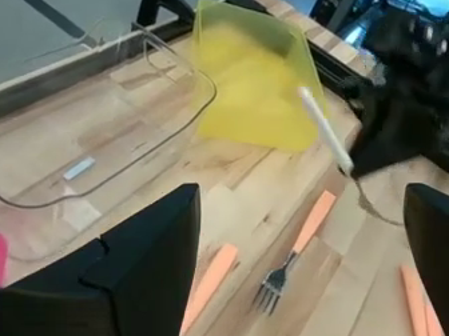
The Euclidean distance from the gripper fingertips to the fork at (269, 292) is 0.378 meters.
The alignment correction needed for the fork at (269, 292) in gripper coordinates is 0.005 meters to the left and 0.263 meters down.
